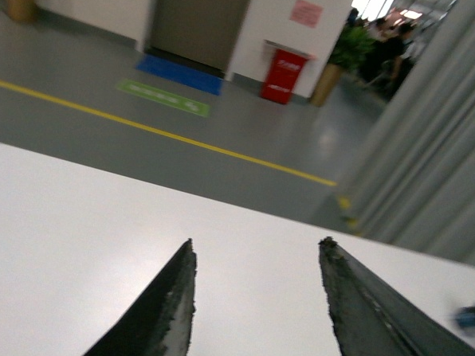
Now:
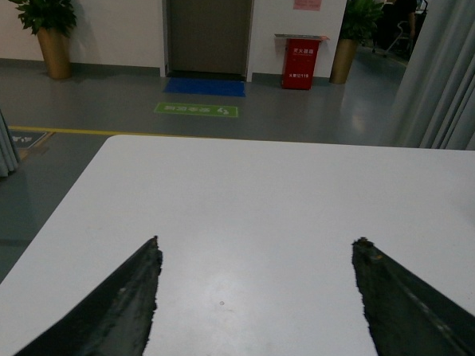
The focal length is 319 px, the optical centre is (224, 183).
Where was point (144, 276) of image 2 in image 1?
on the gripper
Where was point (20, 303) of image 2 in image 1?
out of view
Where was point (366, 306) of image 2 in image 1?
on the gripper
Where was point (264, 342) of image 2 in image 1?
out of view
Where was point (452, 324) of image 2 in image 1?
on the gripper
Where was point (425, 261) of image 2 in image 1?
out of view
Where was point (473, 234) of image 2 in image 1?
out of view
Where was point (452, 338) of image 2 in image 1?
on the gripper
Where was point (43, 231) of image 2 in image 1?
out of view
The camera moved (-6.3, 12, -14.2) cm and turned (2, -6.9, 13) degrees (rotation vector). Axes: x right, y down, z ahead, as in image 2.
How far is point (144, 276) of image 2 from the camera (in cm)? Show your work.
In image 1: it moves with the camera, so can't triangulate
Depth ≈ 8.2 cm
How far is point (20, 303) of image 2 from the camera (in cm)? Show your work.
In image 1: out of view, so can't triangulate
Depth ≈ 33.5 cm
